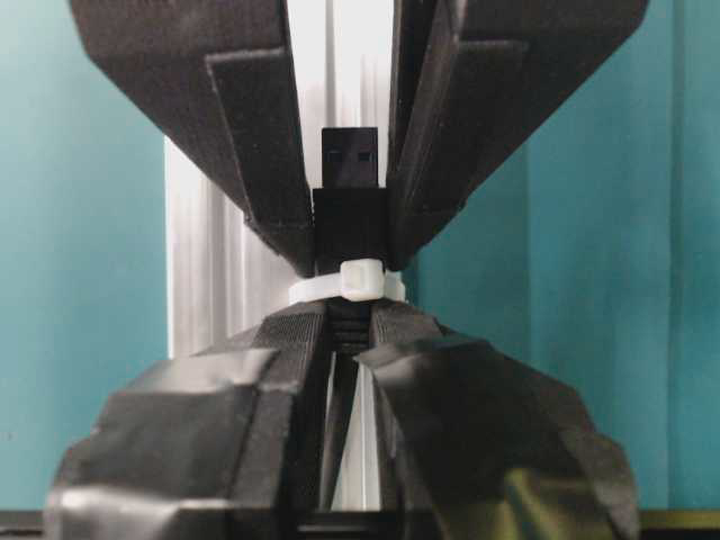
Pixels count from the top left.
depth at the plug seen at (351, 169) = 6.0 in
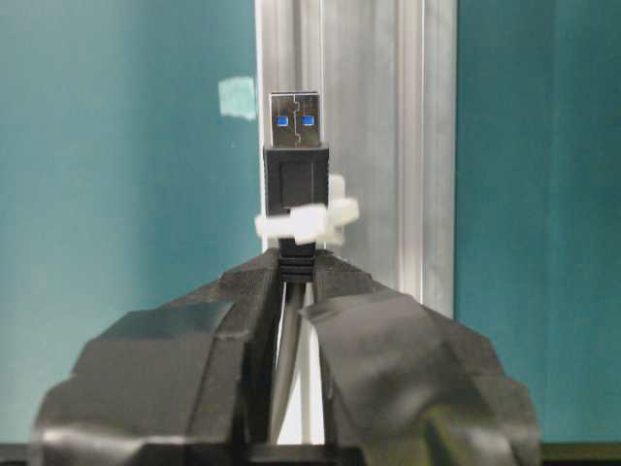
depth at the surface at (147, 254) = 8.5 in
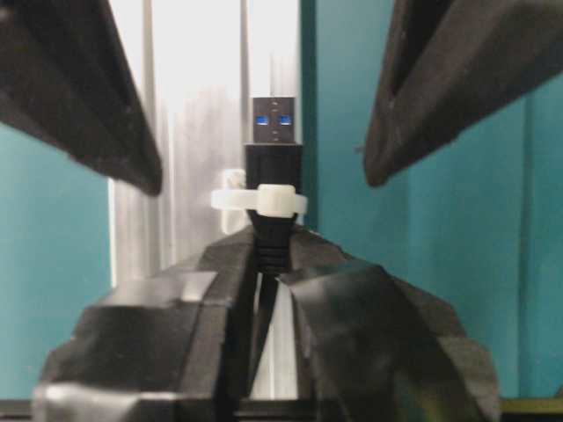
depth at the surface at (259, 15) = 7.9 in
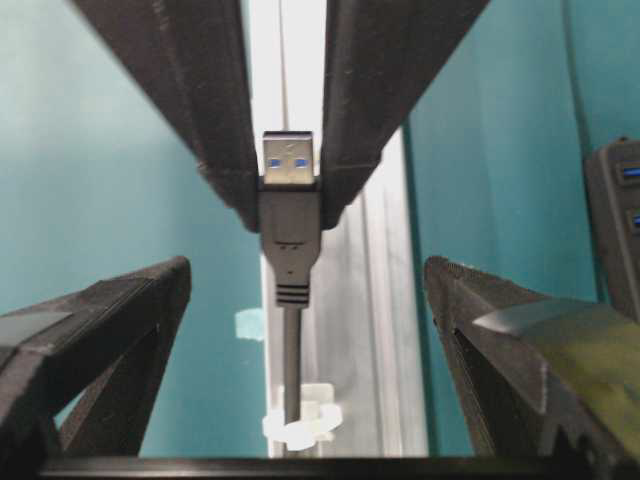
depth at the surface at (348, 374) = 9.8 in
